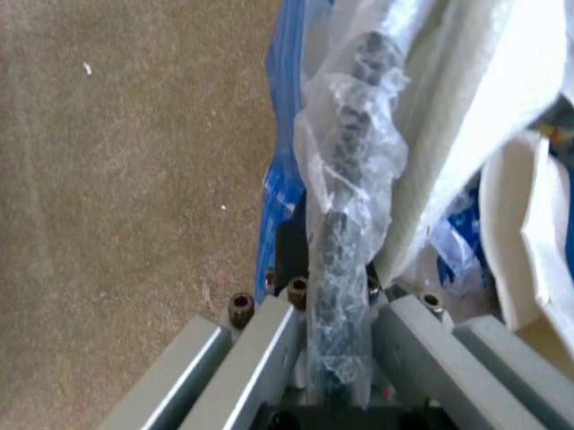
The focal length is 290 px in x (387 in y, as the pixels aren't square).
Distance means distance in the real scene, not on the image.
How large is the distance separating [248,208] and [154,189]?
0.388ft

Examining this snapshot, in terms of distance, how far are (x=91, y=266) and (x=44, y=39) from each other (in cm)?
25.5

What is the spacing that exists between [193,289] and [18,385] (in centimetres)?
20.7

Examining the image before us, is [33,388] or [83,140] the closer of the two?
[33,388]

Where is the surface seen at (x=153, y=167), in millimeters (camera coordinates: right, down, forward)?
(-167, -45, 364)

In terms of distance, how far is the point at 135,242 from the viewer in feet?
1.14

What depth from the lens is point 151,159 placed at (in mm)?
366

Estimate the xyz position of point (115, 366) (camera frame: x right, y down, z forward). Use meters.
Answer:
(-0.192, 0.127, 0.323)

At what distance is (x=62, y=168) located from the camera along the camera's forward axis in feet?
1.20

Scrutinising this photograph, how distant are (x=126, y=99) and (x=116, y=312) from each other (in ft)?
0.67

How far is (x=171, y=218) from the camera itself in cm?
35.3

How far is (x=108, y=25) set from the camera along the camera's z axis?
0.40 meters

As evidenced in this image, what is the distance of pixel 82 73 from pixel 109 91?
0.147ft

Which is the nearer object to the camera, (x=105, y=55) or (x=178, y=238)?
(x=178, y=238)

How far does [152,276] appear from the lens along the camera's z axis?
0.34 m

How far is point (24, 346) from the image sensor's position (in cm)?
32.7

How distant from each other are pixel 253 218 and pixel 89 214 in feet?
0.66

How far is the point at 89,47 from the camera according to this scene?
0.40m

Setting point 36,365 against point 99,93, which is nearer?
point 36,365

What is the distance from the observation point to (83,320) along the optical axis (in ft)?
1.09

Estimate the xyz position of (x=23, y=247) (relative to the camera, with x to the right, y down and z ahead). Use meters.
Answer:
(-0.318, 0.029, 0.347)
